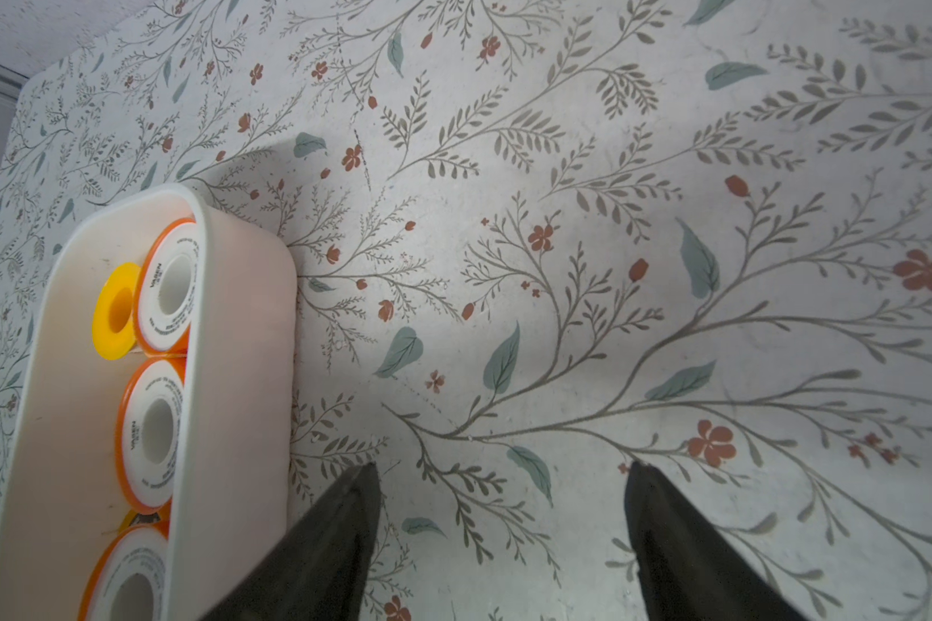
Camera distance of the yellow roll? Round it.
25 cm.
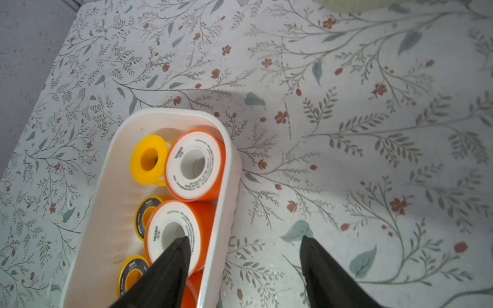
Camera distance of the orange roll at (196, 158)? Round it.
19 cm.
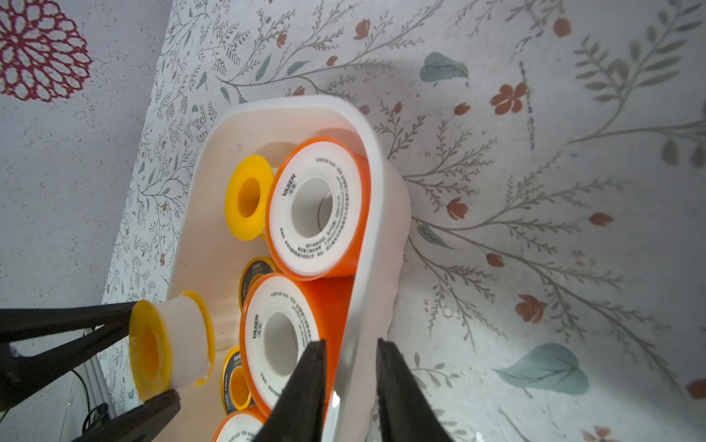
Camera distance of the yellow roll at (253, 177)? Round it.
18 cm.
